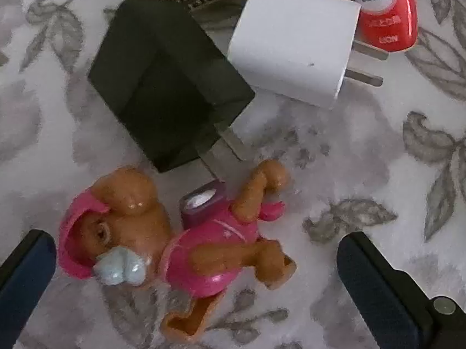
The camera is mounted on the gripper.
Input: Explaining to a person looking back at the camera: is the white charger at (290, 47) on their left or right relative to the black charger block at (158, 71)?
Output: Left
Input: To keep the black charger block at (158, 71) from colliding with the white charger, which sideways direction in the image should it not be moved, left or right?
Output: Right
